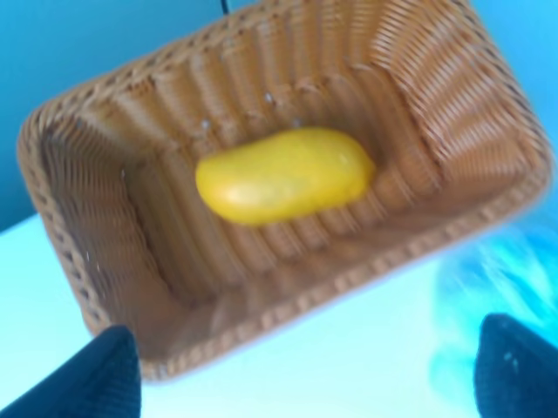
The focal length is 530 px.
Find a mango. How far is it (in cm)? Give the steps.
Position in the image: (285, 174)
Edges: (203, 199), (366, 154)
Size in pixels = √((366 − 203)² + (199 − 154)²) = 169 px
Physical size ≈ 12.6 cm
Depth = focal length × physical size / size in pixels = 530 × 12.6 / 169 = 39.5 cm
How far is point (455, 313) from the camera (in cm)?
39.7
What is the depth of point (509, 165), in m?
0.362
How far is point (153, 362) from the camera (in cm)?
31.4
